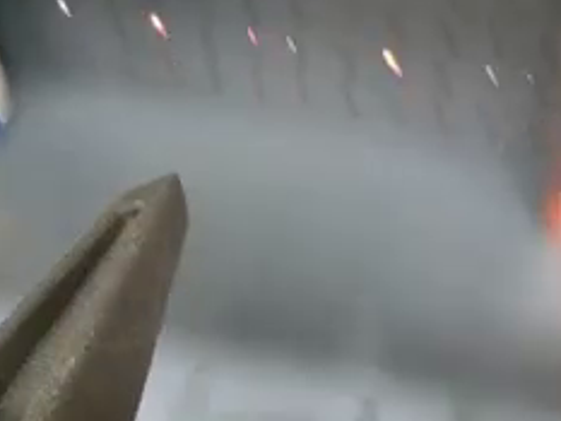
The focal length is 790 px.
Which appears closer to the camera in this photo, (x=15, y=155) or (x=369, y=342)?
(x=369, y=342)

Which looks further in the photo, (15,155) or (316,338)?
(15,155)

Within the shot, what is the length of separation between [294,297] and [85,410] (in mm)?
285

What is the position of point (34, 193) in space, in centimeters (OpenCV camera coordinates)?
(-12.2, -0.8, 43.7)

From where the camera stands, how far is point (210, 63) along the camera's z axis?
0.44 metres

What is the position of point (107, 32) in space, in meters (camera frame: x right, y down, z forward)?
(-0.090, -0.096, 0.453)

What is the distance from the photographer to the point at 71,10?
45.0 centimetres

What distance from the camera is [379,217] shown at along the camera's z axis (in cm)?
40.4

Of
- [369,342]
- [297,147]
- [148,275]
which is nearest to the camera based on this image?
[148,275]

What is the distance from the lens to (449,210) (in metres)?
0.40

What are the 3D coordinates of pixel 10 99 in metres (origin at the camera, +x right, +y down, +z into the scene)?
(-0.149, -0.063, 0.486)

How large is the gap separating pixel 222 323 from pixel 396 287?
0.268 feet

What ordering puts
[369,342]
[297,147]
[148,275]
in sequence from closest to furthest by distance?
[148,275] < [369,342] < [297,147]

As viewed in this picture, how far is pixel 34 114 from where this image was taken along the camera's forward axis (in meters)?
0.48

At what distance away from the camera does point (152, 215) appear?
11.5 centimetres

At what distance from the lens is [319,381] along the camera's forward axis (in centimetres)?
34.4

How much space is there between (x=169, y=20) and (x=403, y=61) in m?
0.12

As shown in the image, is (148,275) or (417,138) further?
(417,138)

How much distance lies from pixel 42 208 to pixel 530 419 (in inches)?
10.44

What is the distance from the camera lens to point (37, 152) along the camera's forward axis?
0.46 m

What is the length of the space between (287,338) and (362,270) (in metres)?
0.05

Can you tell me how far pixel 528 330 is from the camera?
0.35m

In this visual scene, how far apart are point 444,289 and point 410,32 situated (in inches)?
5.06
